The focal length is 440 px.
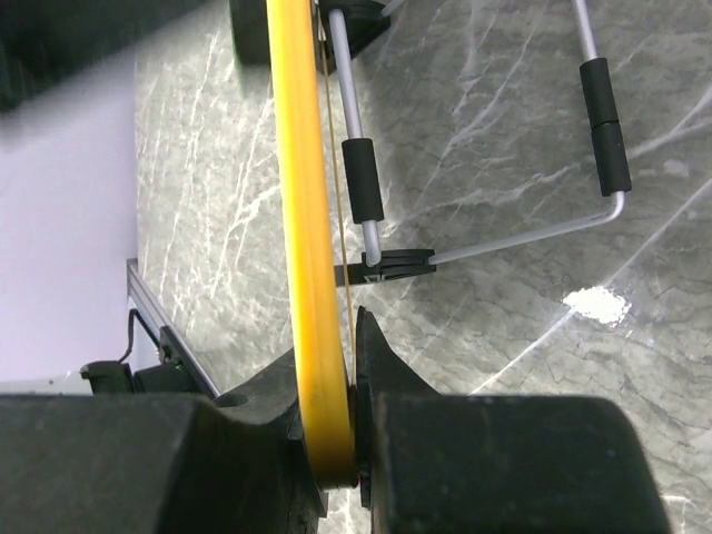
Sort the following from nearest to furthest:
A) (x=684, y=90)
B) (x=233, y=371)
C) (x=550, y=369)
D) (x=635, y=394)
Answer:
(x=684, y=90) → (x=635, y=394) → (x=550, y=369) → (x=233, y=371)

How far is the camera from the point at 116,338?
85.0 cm

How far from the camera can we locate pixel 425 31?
0.792 feet

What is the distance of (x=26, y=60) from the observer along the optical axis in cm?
12.1

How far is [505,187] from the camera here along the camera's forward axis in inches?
8.61

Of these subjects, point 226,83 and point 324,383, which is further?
point 226,83

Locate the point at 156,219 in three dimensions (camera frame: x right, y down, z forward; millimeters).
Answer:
(-311, -67, 648)

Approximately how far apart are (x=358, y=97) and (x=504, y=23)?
108 mm

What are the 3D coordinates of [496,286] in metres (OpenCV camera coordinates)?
(0.069, 0.011, 0.230)

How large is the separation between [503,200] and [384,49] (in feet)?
0.407

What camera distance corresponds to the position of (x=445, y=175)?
245 mm

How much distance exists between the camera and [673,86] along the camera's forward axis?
0.162 meters

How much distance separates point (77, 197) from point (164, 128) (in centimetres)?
23.6

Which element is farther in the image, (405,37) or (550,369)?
(405,37)

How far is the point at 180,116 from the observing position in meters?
0.522

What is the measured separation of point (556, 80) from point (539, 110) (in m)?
0.014

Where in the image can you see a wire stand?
(367,179)

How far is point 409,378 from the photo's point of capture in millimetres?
86
